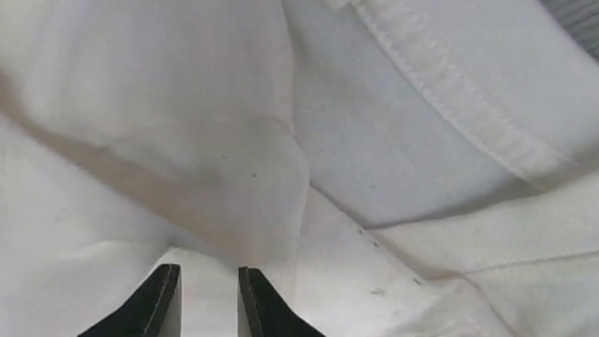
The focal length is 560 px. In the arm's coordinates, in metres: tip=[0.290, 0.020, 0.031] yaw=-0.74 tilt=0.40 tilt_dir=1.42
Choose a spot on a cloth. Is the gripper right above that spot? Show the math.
Cloth: at (45, 83)
Going straight down, the gripper lands at: (215, 255)
Gap right in the image ≈ -0.045 m
Gap up in the image ≈ 0.047 m
Image right, in the arm's axes = (cos(yaw), sin(yaw)) = (cos(-0.74), sin(-0.74)) = (0.738, -0.674)
Image up, in the arm's axes = (-sin(yaw), cos(yaw)) = (0.674, 0.738)
Move = gap right * image right + gap up * image up = -0.045 * (0.738, -0.674) + 0.047 * (0.674, 0.738) = (-0.002, 0.065) m
Goal = tip + move = (0.290, 0.020) + (-0.002, 0.065) = (0.288, 0.085) m
Distance to move = sqrt((-0.002)^2 + 0.065^2) = 0.065 m
Lined up (within 0.02 m)? 0.065 >= 0.02, so no
